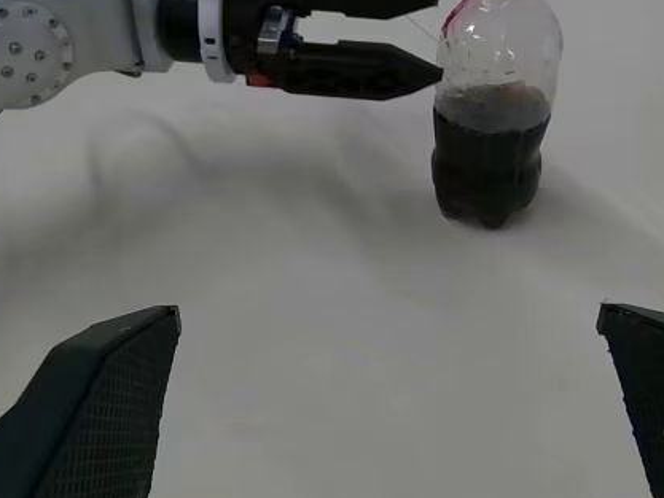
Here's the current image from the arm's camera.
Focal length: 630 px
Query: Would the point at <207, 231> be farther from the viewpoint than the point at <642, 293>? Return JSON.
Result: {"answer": true}
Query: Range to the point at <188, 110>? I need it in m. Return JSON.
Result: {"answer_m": 0.467}
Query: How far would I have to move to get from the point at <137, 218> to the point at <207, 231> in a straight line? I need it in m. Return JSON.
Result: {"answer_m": 0.050}
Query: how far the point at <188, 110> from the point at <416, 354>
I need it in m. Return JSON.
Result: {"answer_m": 0.273}
